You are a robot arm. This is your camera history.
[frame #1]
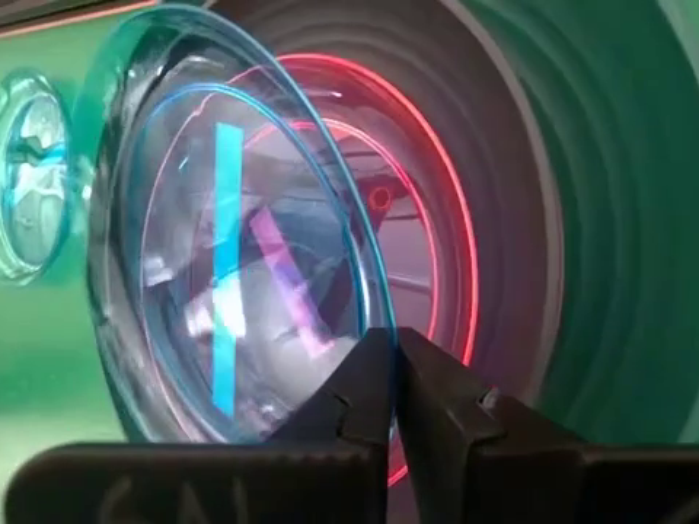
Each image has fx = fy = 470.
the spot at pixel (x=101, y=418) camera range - 29.0 cm
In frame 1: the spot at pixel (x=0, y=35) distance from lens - 38.0 cm
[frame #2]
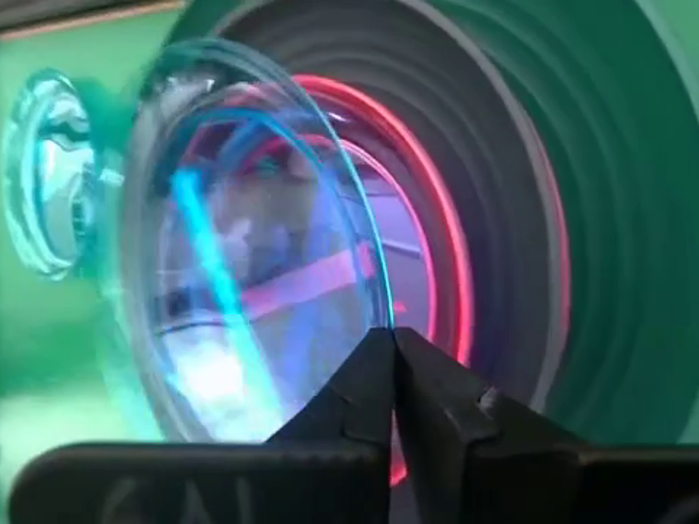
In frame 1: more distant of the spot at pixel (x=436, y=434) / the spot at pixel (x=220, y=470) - The spot at pixel (x=436, y=434)
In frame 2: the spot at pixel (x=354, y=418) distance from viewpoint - 6.4 cm
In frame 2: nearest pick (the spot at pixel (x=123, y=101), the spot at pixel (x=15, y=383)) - The spot at pixel (x=123, y=101)
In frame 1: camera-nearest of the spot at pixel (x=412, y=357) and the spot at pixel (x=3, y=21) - The spot at pixel (x=412, y=357)
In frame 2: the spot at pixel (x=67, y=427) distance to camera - 38.2 cm
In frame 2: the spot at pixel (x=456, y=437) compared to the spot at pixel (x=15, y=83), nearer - The spot at pixel (x=456, y=437)
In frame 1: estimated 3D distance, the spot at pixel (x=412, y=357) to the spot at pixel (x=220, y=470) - 5.7 cm
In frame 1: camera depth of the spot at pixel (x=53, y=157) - 32.9 cm
